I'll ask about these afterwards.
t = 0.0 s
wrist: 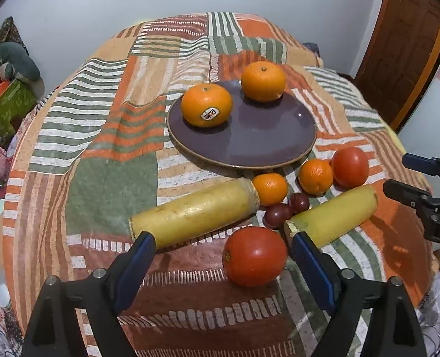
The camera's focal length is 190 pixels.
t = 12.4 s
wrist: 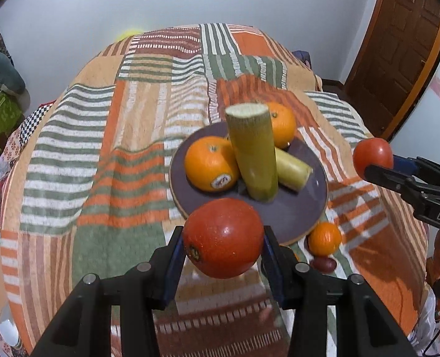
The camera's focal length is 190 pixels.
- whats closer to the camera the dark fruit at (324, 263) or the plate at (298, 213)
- Closer: the dark fruit
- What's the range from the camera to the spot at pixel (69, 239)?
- About 15.8 centimetres from the camera.
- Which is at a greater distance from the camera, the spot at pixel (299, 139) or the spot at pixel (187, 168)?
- I'd go with the spot at pixel (299, 139).
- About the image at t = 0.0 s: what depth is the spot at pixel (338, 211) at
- 14.1 centimetres from the camera.
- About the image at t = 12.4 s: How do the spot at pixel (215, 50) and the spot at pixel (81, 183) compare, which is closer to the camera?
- The spot at pixel (81, 183), it seems.
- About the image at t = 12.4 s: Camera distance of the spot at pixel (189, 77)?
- Maybe 35.8 centimetres.
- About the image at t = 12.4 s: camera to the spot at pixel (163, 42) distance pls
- Maybe 39.6 centimetres.
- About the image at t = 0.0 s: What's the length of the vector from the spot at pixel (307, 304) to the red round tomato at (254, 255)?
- Approximately 6.2 centimetres.
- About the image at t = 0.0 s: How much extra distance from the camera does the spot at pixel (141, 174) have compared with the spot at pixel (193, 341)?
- 9.8 centimetres behind.
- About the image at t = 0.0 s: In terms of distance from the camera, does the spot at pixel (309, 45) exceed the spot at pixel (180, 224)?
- Yes
